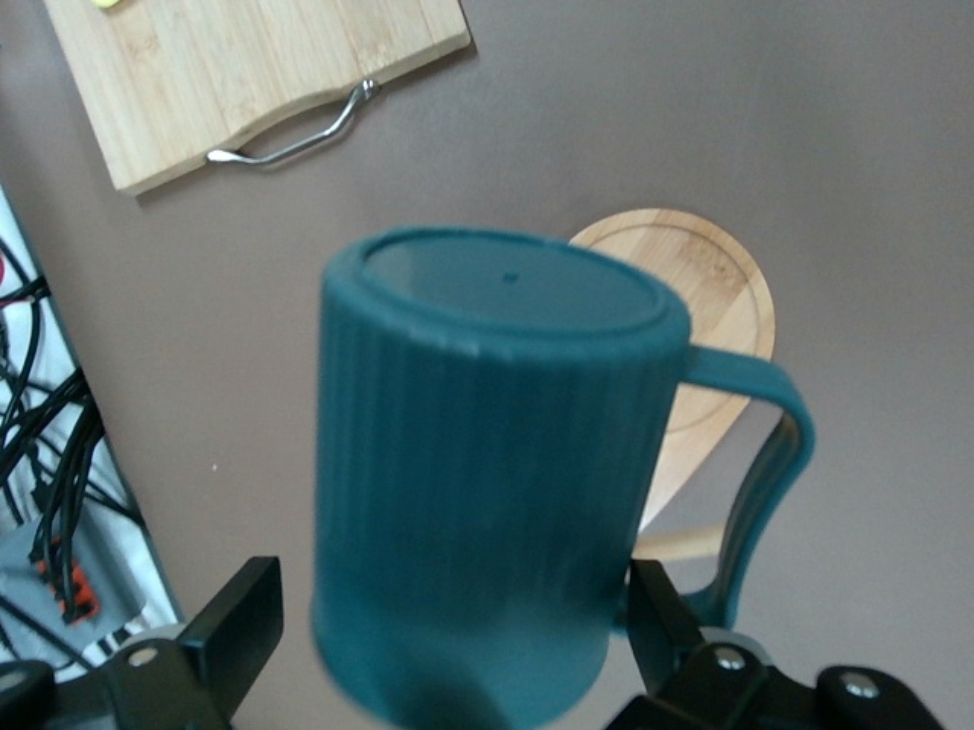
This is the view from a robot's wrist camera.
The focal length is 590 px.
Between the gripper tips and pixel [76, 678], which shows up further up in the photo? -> the gripper tips
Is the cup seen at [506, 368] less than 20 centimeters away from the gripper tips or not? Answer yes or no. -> yes
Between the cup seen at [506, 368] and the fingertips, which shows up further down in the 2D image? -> the fingertips
